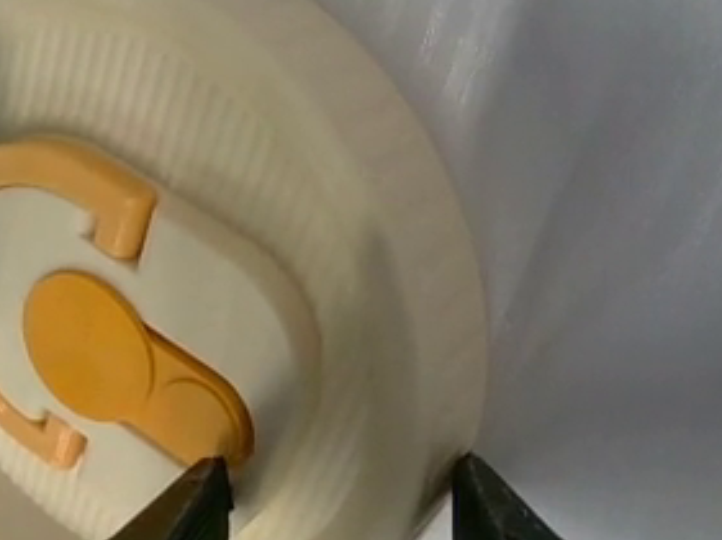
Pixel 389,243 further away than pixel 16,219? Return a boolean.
False
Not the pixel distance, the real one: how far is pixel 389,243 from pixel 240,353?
1in
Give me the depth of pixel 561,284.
5in
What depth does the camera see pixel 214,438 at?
6in
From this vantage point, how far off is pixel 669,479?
5in
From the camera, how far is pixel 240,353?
5in
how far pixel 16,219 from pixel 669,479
4in
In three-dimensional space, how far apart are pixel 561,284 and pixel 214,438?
2in
